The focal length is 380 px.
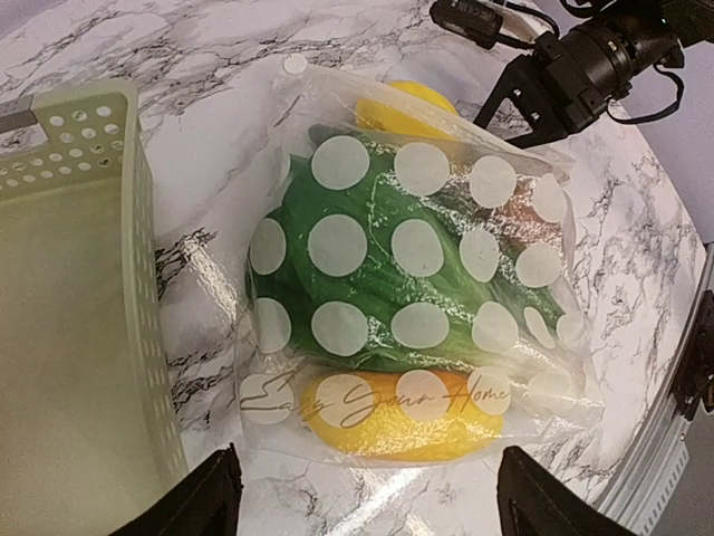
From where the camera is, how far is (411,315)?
18.3 centimetres

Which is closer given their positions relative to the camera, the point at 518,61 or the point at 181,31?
the point at 518,61

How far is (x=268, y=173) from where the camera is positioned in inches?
9.67

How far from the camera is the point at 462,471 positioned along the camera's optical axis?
0.775ft

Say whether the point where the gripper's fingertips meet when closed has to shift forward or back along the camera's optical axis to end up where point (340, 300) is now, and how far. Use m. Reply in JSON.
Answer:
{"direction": "forward", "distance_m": 0.088}

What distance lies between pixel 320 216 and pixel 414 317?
6.7cm

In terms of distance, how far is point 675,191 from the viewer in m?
0.43

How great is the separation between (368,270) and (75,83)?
283 mm

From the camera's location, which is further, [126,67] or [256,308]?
[126,67]

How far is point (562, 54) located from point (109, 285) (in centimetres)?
31.9

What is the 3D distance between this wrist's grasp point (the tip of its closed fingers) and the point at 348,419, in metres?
0.09

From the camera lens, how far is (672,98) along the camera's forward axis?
37.8 cm

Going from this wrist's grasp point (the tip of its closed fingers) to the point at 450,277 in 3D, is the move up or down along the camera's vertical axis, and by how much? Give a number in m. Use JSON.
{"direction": "up", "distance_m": 0.052}

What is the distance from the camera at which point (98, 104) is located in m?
0.15

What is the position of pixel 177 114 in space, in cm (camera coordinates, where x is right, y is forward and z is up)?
(-13.6, 23.6, 11.8)

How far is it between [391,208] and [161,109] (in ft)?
0.63

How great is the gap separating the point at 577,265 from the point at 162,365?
0.34 meters

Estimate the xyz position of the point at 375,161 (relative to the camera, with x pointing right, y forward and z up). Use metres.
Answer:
(0.006, 0.181, 0.056)

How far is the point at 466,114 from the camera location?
314 mm

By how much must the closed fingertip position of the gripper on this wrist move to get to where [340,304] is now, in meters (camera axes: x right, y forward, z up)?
(-0.012, 0.088, 0.039)

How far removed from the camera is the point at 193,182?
22.9 centimetres

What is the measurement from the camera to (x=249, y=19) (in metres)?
0.27

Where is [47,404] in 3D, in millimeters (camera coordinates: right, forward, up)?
(-196, 167, -80)

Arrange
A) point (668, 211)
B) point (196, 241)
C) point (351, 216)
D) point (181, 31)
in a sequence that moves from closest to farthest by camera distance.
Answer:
1. point (351, 216)
2. point (196, 241)
3. point (181, 31)
4. point (668, 211)

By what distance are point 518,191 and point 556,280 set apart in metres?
0.06

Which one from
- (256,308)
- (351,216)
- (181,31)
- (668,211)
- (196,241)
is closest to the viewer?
(351,216)

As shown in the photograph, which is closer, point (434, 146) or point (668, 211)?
point (434, 146)
